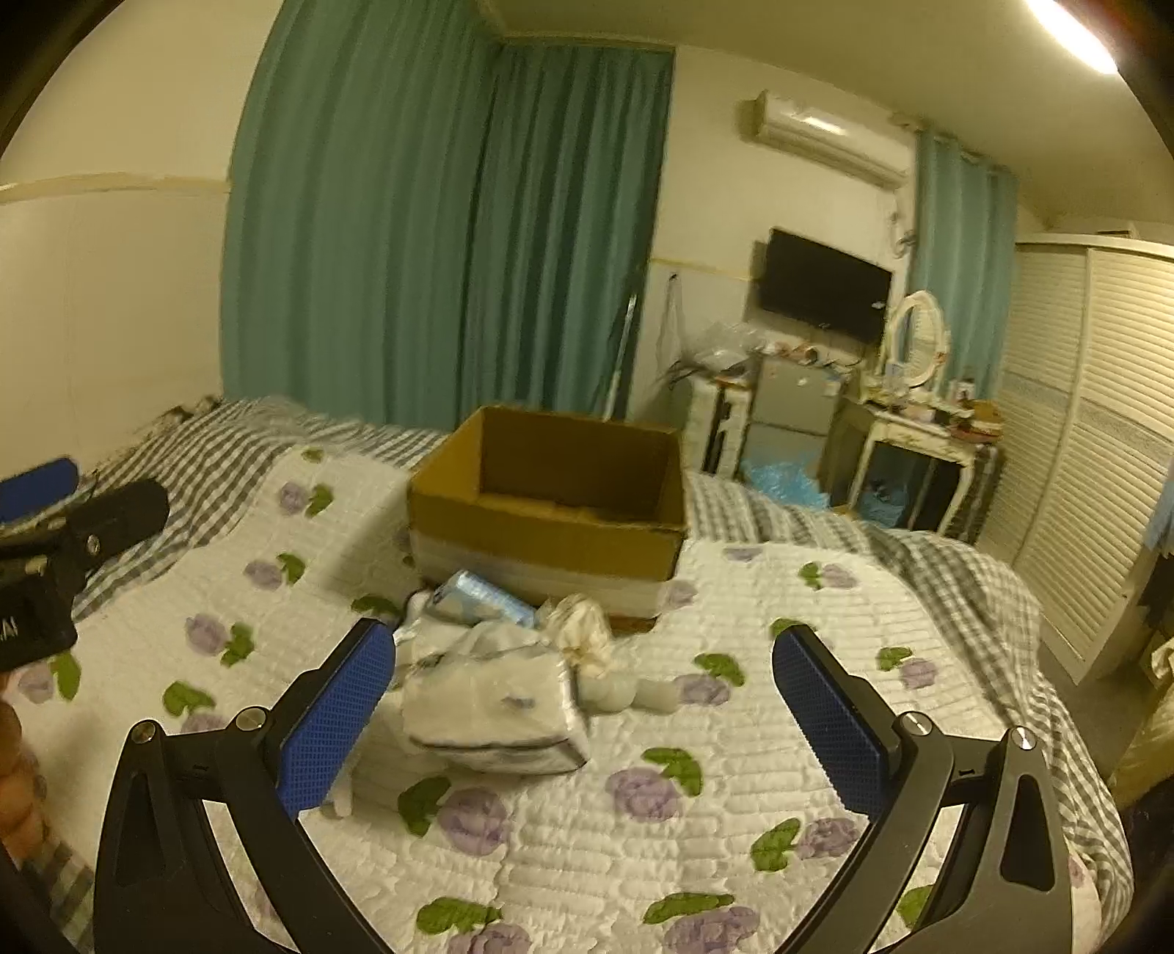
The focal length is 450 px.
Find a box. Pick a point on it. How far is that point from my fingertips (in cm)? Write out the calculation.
Where the fingertips would meet: pixel (591, 618), depth ~ 12.9 cm
Box: pixel (515, 461), depth ~ 49.1 cm
Forward = object depth - fingertip depth = 49.1 - 12.9 = 36.2 cm
Right of the fingertips ~ -8.0 cm
Down from the fingertips ~ -7.1 cm
Distance = sqrt(forward**2 + right**2 + down**2) = sqrt(36.2**2 + (-8.0)**2 + (-7.1)**2) = 37.7 cm
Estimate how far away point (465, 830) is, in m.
0.20
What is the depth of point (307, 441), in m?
0.50
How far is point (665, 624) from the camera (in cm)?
38.2
